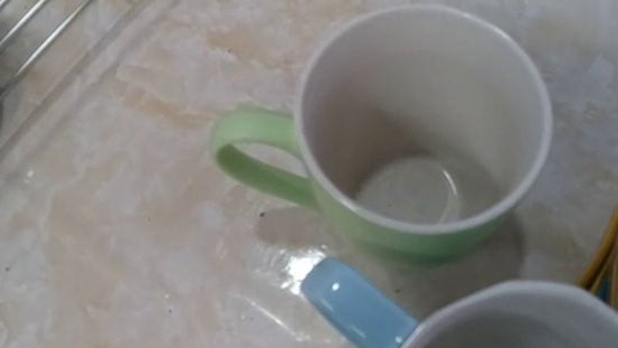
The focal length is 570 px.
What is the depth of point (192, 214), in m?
0.286
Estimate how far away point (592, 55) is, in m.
0.272
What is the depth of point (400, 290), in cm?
25.5
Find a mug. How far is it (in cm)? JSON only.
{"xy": [418, 132], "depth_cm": 24.7}
